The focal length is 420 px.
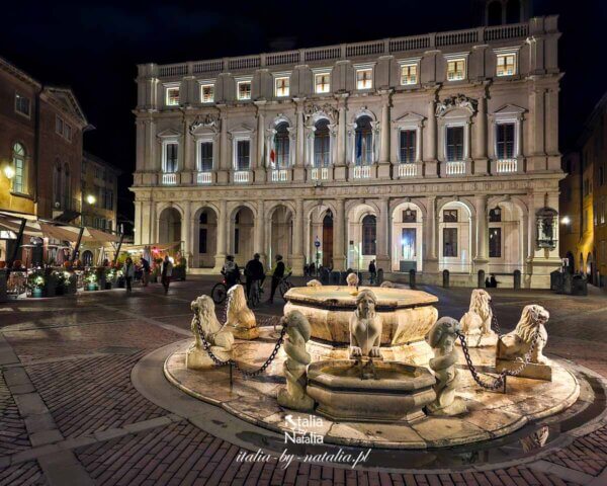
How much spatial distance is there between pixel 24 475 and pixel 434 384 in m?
4.22

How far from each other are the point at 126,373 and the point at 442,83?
93.4 ft

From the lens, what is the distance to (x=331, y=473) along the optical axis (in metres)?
3.73

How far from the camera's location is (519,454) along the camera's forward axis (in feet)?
13.6

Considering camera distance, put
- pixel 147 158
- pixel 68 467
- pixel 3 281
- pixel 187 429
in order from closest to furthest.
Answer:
pixel 68 467, pixel 187 429, pixel 3 281, pixel 147 158

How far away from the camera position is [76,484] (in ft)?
11.5

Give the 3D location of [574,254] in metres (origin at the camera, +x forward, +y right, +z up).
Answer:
(38.72, 25.13, -1.08)

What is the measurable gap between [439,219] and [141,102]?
25.7m

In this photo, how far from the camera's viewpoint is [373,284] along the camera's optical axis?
24297mm

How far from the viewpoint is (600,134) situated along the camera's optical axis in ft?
97.5

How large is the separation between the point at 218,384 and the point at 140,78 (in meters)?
34.8

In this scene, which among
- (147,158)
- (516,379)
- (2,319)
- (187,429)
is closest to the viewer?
(187,429)

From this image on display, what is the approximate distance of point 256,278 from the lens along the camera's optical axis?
47.1 ft

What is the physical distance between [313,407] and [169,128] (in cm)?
3320

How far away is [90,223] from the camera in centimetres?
4362

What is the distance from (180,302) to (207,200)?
18048mm

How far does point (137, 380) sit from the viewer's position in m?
6.33

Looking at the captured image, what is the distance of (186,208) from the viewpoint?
33.5 metres

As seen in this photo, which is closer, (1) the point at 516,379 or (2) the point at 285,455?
(2) the point at 285,455

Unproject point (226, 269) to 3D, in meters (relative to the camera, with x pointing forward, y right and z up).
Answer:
(14.90, -2.76, -0.96)

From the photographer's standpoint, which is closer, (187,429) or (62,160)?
(187,429)

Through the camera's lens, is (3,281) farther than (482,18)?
No

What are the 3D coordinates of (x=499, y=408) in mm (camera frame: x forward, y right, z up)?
(5230, 2455, -2075)
